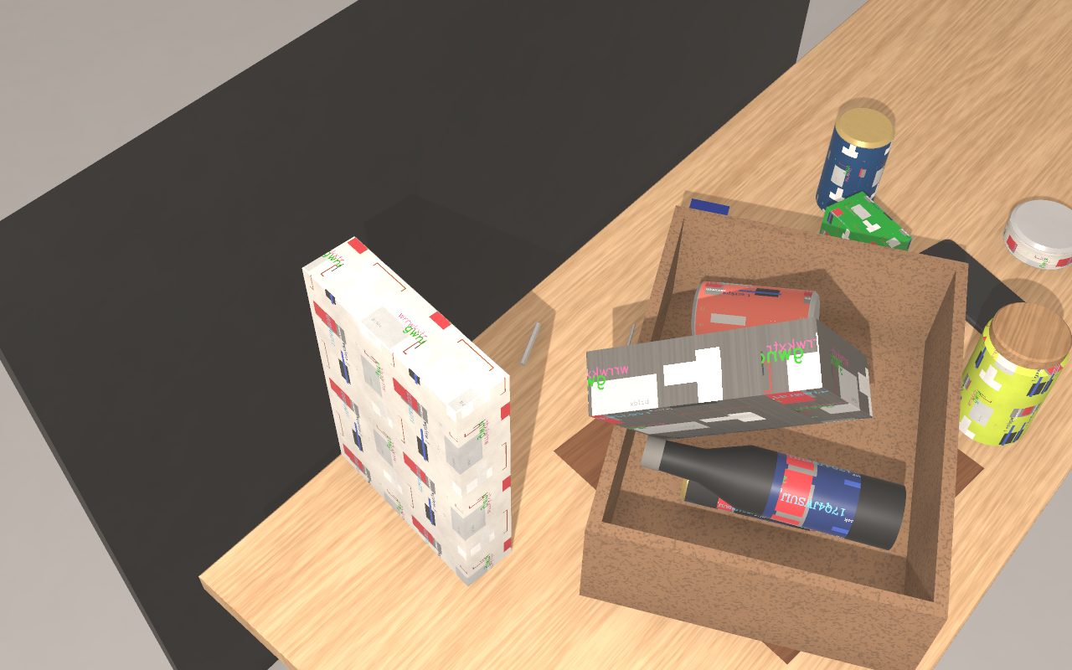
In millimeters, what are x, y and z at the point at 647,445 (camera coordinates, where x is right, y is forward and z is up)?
(101, 1073, -100)

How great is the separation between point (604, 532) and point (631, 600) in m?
0.109

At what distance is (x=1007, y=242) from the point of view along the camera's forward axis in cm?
136.6

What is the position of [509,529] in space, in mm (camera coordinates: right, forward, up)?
(-24, 1083, -178)

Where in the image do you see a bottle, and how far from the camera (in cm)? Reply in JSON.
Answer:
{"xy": [788, 489], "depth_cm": 104.2}

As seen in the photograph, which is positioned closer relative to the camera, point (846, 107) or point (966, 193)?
point (966, 193)

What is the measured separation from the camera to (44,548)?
1.897m

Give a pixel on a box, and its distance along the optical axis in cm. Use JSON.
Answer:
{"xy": [415, 407], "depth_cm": 94.0}

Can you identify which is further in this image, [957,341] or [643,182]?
[643,182]

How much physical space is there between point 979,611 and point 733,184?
34.06 inches

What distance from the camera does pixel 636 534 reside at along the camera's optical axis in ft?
3.273

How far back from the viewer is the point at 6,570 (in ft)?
6.141

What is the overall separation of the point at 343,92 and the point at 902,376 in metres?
0.651

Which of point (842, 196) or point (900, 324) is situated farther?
point (842, 196)

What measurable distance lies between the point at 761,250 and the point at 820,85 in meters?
0.413

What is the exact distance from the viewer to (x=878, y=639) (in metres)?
1.008

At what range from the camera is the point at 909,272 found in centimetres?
121.0

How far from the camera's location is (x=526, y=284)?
69.32 inches

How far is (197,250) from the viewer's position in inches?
45.68
